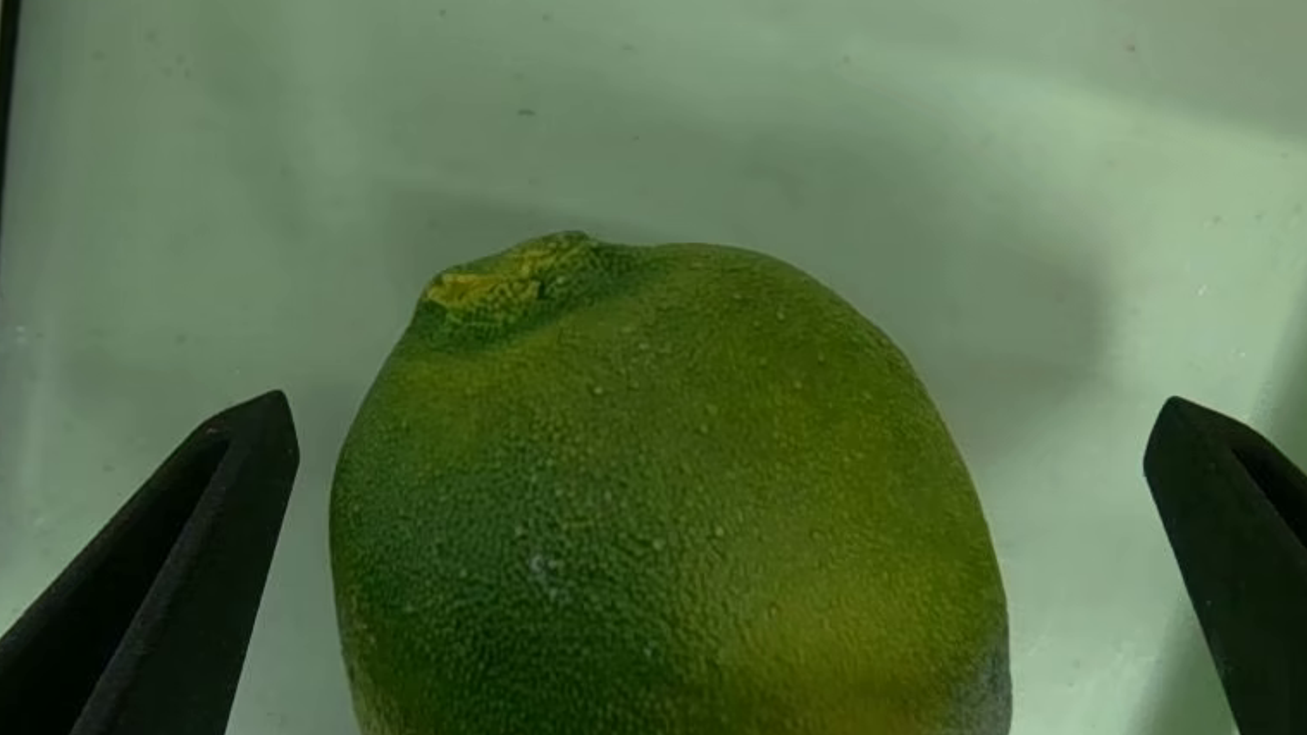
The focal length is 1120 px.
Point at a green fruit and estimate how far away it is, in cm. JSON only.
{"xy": [675, 617], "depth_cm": 8.1}
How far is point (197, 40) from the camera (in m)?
0.128
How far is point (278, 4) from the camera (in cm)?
12.7
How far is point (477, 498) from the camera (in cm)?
8.4
